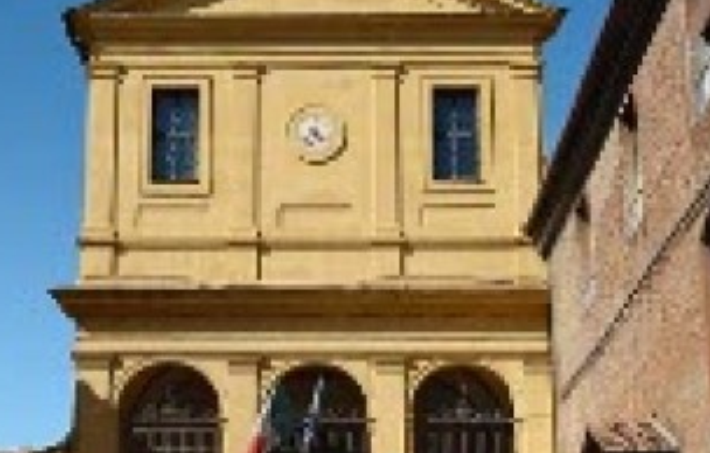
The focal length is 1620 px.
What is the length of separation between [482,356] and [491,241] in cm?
223

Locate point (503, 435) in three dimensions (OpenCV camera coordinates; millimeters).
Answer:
(2619, 3694, 28660)

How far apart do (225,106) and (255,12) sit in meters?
1.91

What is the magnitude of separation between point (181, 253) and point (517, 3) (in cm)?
805

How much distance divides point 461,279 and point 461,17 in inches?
202

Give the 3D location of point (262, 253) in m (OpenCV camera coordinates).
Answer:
(-1.67, 0.48, 29.27)

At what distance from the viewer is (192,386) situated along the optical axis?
94.1ft

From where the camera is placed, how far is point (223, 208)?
29.5 metres

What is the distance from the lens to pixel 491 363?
28661 mm

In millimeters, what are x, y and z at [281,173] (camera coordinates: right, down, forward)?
(-1357, -967, 29890)

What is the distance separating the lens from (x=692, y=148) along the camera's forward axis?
16929 millimetres

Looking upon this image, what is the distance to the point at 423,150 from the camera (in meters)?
30.2

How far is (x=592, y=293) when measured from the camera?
925 inches

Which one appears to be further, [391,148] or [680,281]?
[391,148]

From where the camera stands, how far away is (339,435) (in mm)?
28588

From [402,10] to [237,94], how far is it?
141 inches

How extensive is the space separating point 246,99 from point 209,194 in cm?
202

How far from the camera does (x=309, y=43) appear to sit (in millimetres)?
30719

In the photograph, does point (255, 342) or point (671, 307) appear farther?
point (255, 342)

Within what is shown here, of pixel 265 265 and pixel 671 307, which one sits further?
pixel 265 265

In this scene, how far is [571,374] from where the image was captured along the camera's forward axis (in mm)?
25772
